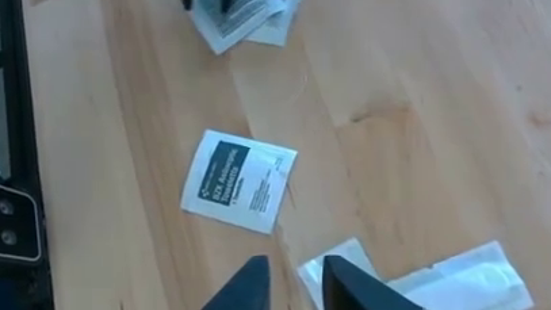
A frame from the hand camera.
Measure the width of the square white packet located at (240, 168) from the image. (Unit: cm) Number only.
5.7
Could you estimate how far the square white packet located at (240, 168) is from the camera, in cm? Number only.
25.2
